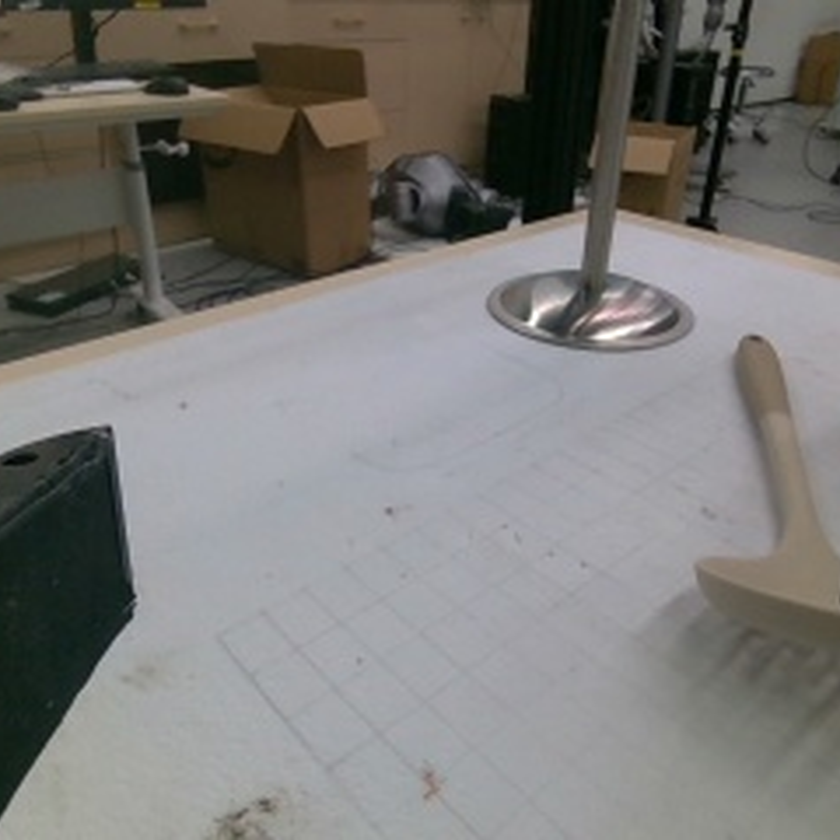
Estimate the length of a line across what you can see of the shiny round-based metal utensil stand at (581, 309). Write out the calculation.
True size ~ 14.3 cm
Opposite edges: (491, 309), (687, 309)
Apparent size = 687 - 491 = 196 px
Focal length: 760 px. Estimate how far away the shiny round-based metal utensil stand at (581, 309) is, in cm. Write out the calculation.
Distance from the camera = focal length * true size / apparent size = 760 * 14.3 / 196 = 55.4 cm
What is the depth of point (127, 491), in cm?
35.6
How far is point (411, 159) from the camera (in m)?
2.553
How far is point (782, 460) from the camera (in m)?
0.370
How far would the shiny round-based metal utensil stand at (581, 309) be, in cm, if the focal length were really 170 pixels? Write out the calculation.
Distance from the camera = focal length * true size / apparent size = 170 * 14.3 / 196 = 12.4 cm
